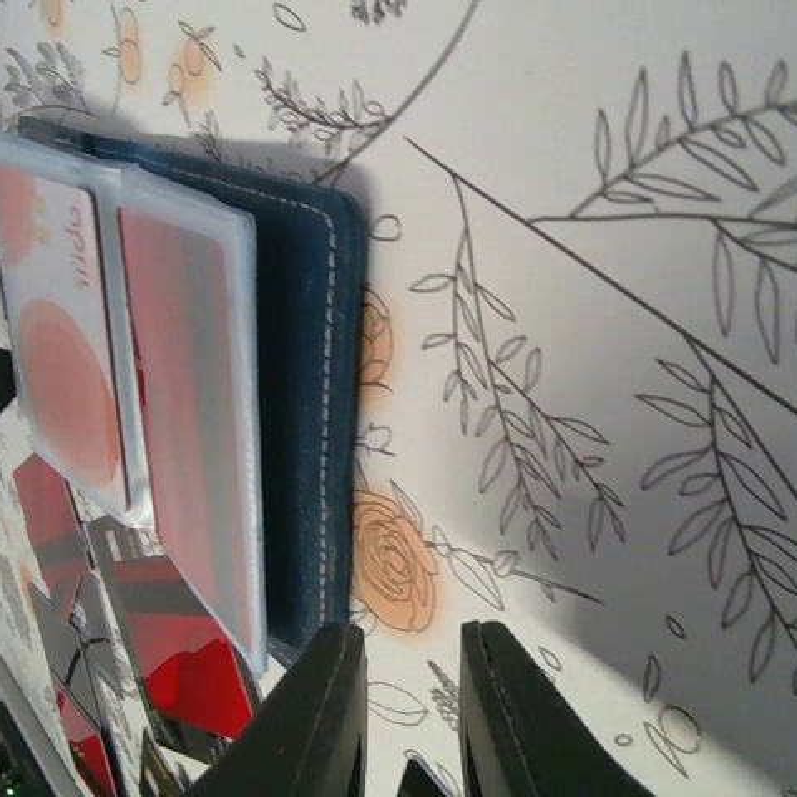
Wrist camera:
- the card holder at (309, 223) side-to-side offset from the jaws: Left 18 millimeters
- wrist image vertical delta from the gripper axis to the card holder at (309, 223): Up 49 millimeters
